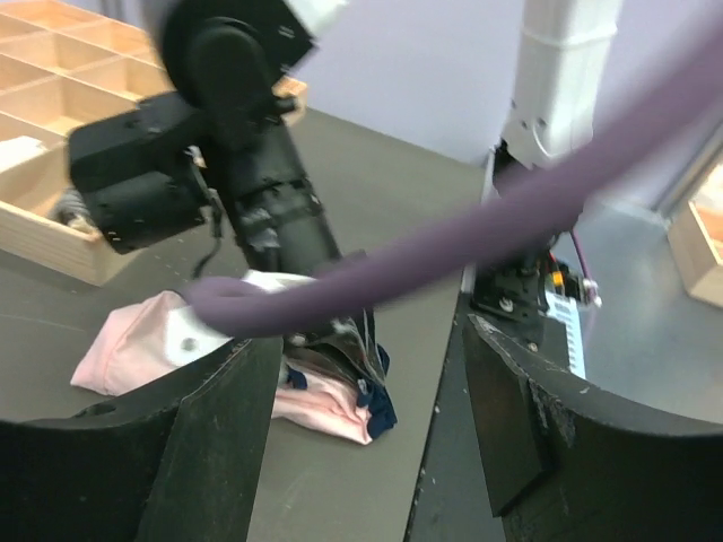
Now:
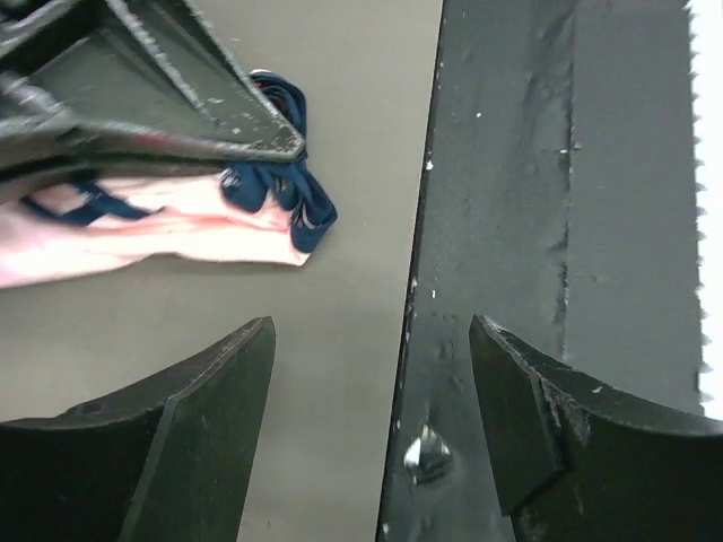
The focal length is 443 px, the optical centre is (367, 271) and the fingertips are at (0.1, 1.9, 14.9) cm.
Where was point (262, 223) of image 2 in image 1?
[353, 416]
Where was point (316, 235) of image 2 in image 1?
[380, 431]
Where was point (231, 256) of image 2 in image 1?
[327, 428]
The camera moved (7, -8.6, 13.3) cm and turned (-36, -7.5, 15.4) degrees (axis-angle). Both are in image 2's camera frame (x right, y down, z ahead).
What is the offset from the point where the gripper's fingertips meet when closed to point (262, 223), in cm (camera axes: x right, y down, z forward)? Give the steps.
In image 1: (353, 416)
Lens distortion: small
Corrected for the turn = (353, 416) rotated by (36, 7.5, -15.4) degrees = (413, 121)
Disparity in x = 413 - 262 = 151 px
Pixels from centre = 413 - 367 = 46 px
Depth = (focal length * move right - pixels from centre * move ahead) / disparity = (443 * 7 - 46 * 13.3) / 151 = (3101 - 611.8) / 151 = 2489.2 / 151 = 16.5 cm
Right of the camera = (x - centre x) * depth / focal length = (262 - 367) * 16.5 / 443 = -3.9 cm
Down from the camera = (y - centre y) * depth / focal length = (223 - 271) * 16.5 / 443 = -1.8 cm
From the fingertips = (right, down, depth) - fingertips = (-3.9, -1.8, 16.5) - (0.1, 1.9, 14.9) = (-4.0, -3.7, 1.6) cm
Would the fingertips close on that exact spot? no
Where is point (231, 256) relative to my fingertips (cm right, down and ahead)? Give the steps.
In image 1: (327, 428)
Lens distortion: small
Corrected for the turn = (327, 428) rotated by (36, 7.5, -15.4) degrees = (391, 140)
Disparity in x = 391 - 231 = 160 px
Pixels from centre = 391 - 367 = 24 px
Depth = (focal length * move right - pixels from centre * move ahead) / disparity = (443 * 7 - 24 * 13.3) / 160 = (3101 - 319.2) / 160 = 2781.8 / 160 = 17.4 cm
Right of the camera = (x - centre x) * depth / focal length = (231 - 367) * 17.4 / 443 = -5.3 cm
Down from the camera = (y - centre y) * depth / focal length = (256 - 271) * 17.4 / 443 = -0.6 cm
From the fingertips = (right, down, depth) - fingertips = (-5.3, -0.6, 17.4) - (0.1, 1.9, 14.9) = (-5.4, -2.5, 2.5) cm
Would the fingertips close on that exact spot? no
